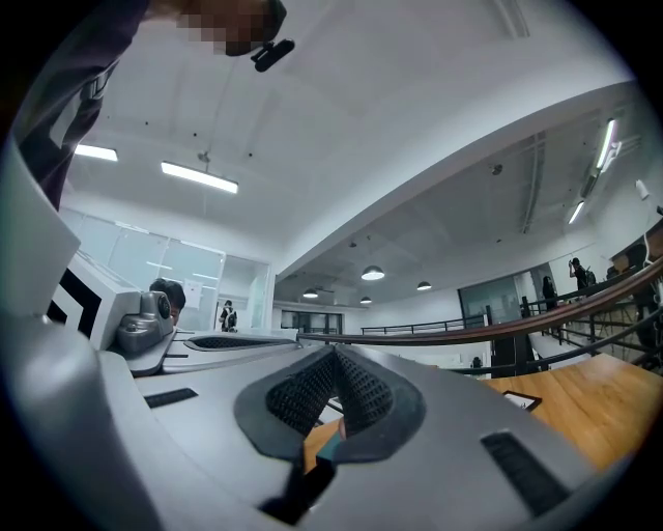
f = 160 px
The segment joining the surface at (x=466, y=306) and the surface at (x=412, y=220) has a length of 4.47m.
The segment joining the surface at (x=412, y=168) and the surface at (x=411, y=232) has a length of 3.56m.
The segment joining the surface at (x=395, y=247) and the surface at (x=258, y=311) has a length of 4.64m.
Along the camera's viewing axis, the surface at (x=258, y=311) is 3.53m out.
By my estimate, the surface at (x=211, y=175) is 1.92m from the camera.
The estimated depth of the surface at (x=466, y=306) from the camera is 5.12m.
